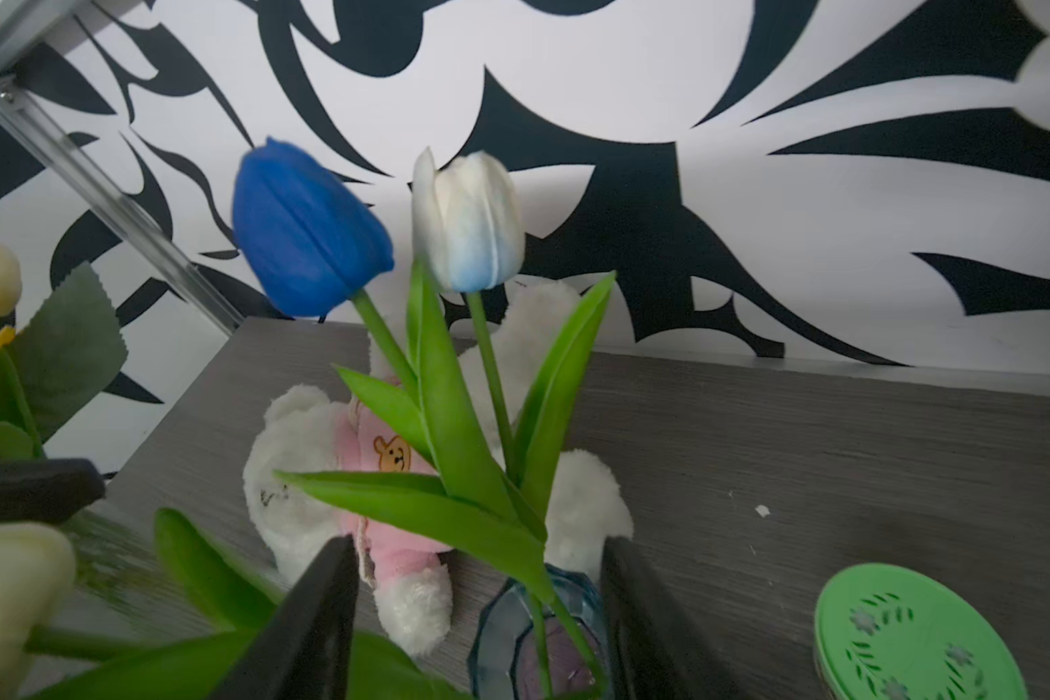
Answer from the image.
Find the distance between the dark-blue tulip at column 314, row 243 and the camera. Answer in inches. The dark-blue tulip at column 314, row 243 sits about 4.2 in away.
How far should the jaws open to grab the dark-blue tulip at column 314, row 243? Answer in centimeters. Something like 2.9 cm.
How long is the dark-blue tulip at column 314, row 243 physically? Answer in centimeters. It's 4.0 cm long.
